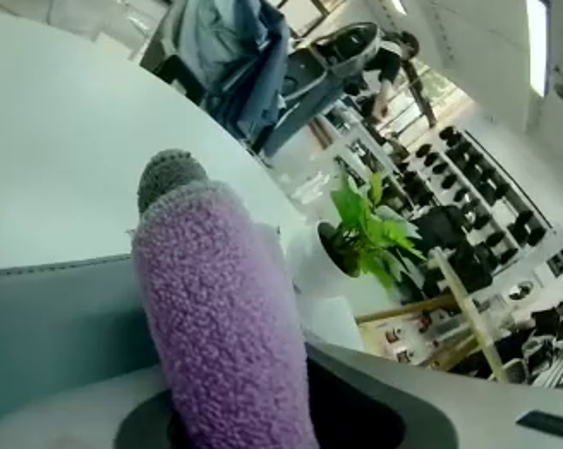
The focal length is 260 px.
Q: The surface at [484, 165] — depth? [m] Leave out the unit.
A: 2.828
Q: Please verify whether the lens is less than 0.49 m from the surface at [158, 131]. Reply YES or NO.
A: YES
